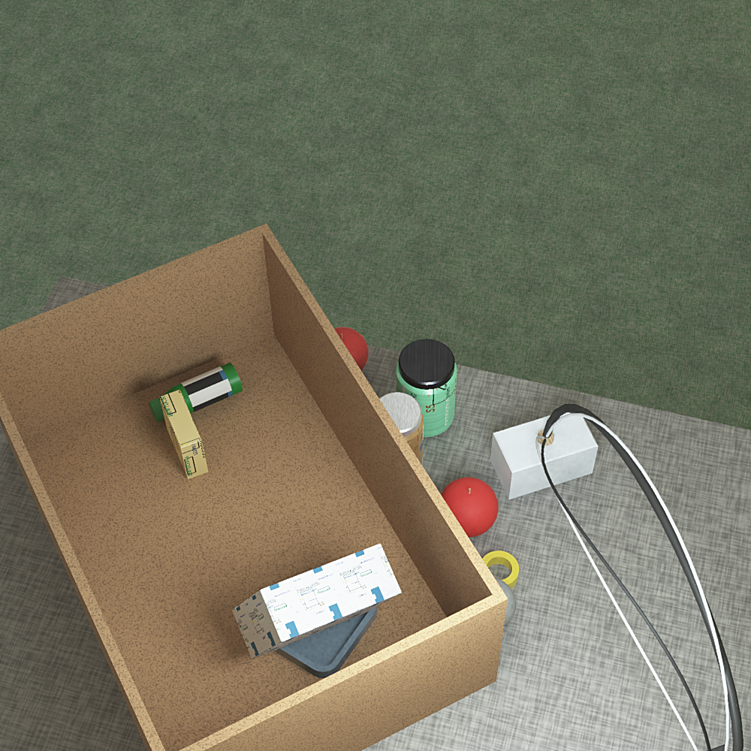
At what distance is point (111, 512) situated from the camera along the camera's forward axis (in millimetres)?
1852

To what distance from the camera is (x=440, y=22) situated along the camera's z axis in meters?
3.385

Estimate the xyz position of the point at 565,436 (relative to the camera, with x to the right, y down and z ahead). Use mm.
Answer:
(241, 78, 1830)

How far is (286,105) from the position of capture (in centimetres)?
323.5

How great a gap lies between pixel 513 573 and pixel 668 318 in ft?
4.038

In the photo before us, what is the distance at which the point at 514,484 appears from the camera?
182.9cm

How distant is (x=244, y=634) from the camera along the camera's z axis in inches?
65.82

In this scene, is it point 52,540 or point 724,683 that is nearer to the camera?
point 724,683

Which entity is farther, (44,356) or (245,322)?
(245,322)

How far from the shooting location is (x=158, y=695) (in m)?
1.708

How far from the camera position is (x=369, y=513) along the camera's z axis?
1.847 meters

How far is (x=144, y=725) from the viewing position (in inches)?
57.52

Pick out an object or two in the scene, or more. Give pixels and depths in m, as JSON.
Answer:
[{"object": "bottle", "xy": [203, 390], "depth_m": 1.912}, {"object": "box", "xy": [184, 434], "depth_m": 1.826}]

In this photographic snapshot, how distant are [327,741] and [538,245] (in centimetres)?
160.0

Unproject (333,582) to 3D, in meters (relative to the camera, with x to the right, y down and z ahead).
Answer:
(-0.047, 0.235, 1.636)

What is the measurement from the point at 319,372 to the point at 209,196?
4.310 ft

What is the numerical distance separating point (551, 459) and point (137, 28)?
1.986 m

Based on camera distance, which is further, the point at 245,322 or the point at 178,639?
the point at 245,322
